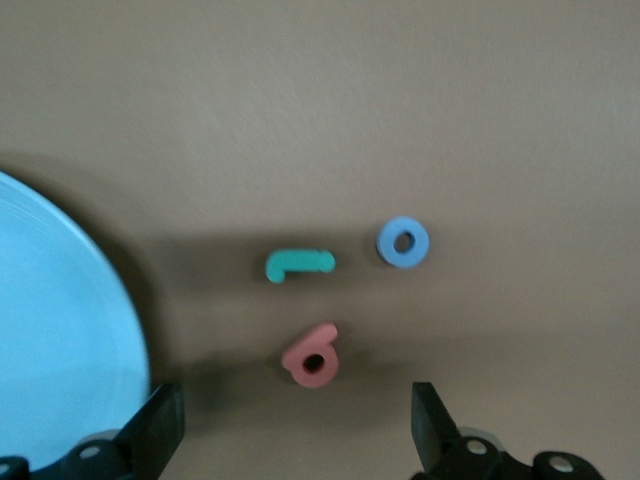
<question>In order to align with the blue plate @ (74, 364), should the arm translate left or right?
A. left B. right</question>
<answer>A</answer>
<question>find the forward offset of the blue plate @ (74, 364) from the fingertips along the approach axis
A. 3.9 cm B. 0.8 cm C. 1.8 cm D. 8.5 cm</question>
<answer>C</answer>
